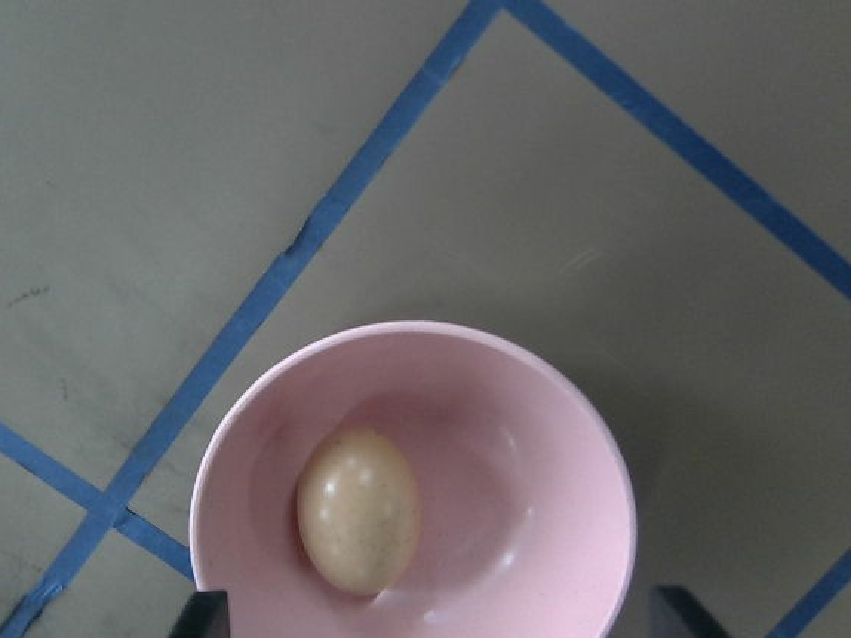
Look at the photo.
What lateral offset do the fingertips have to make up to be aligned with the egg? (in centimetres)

left by 2.0

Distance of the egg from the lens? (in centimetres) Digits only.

23.8

